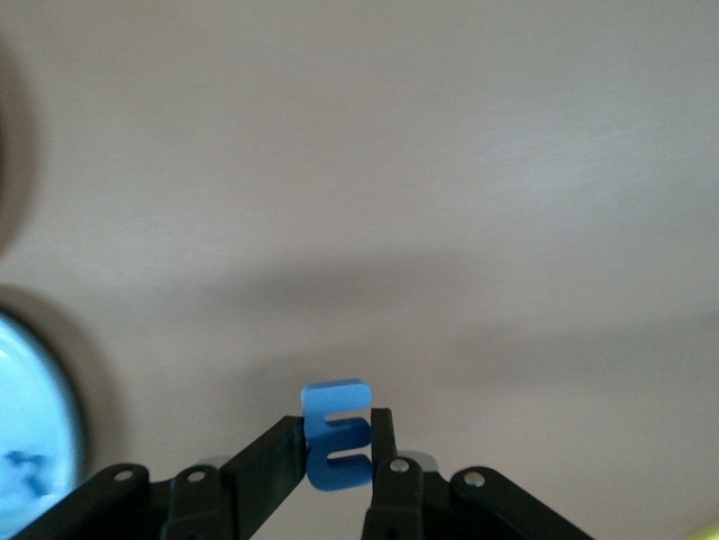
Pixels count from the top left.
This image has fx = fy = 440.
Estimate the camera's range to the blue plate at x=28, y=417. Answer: The blue plate at x=28, y=417 lies at roughly 29.0 centimetres from the camera.
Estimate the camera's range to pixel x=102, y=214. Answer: Pixel x=102, y=214 lies at roughly 27.4 centimetres from the camera.
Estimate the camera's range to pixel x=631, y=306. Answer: Pixel x=631, y=306 lies at roughly 23.5 centimetres from the camera.
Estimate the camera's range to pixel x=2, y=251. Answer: Pixel x=2, y=251 lies at roughly 28.7 centimetres from the camera.
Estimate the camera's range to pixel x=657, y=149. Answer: Pixel x=657, y=149 lies at roughly 22.5 centimetres from the camera.
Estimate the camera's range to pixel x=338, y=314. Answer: Pixel x=338, y=314 lies at roughly 25.8 centimetres from the camera.
